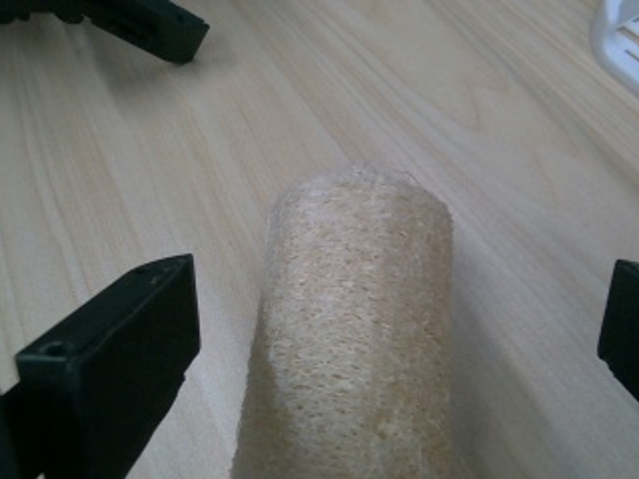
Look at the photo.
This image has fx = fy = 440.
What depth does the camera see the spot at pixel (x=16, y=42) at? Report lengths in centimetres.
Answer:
23.0 centimetres.
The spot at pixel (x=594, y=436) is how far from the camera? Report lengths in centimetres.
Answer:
11.3 centimetres.
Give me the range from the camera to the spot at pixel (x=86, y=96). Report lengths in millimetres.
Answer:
204 millimetres.
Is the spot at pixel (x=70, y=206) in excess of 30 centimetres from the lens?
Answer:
Nope.
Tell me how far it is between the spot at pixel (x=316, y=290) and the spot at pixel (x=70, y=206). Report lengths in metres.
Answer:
0.130 metres.
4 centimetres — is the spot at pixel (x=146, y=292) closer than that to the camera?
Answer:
Nope.
